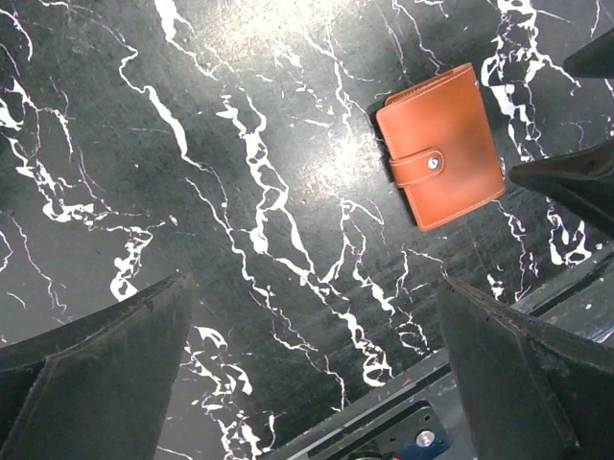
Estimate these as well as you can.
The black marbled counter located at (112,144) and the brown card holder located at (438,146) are 8.9 in apart.
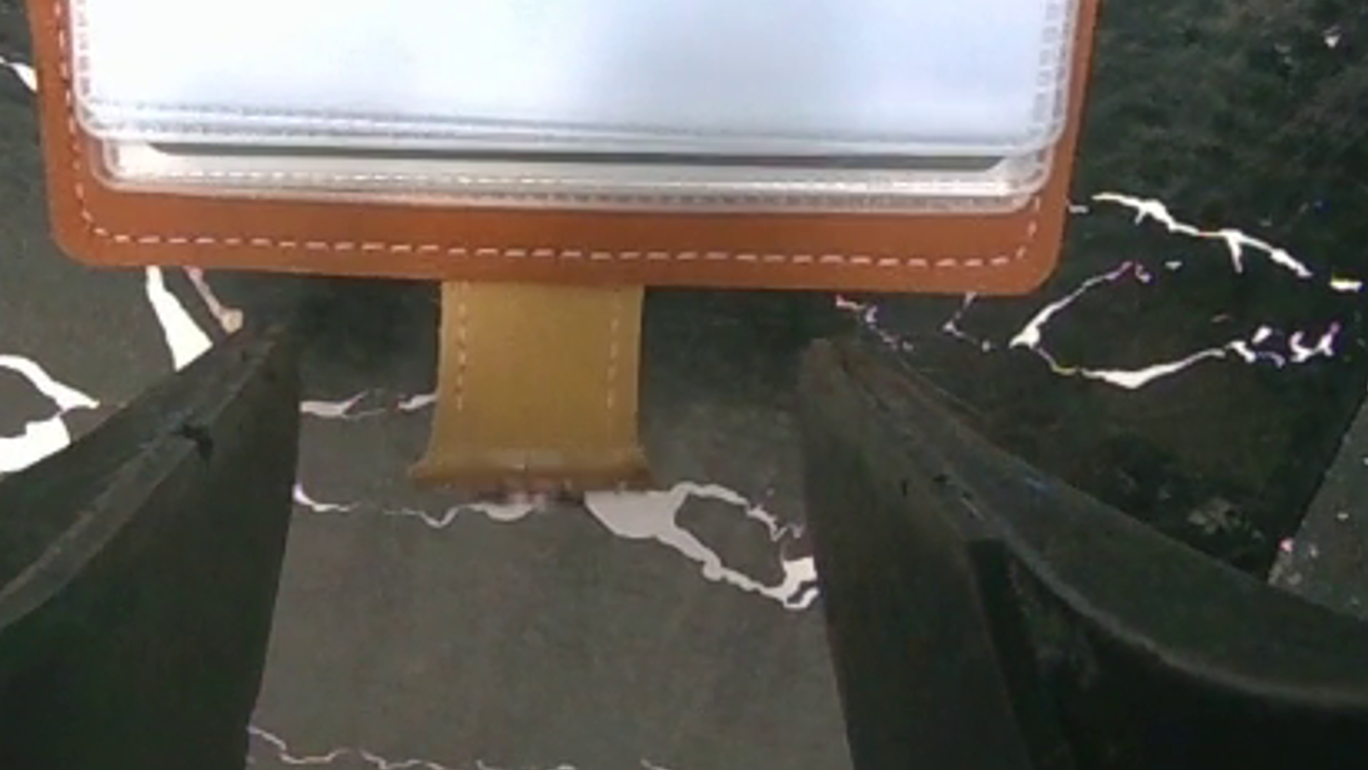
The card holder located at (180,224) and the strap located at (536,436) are 1.7 in apart.
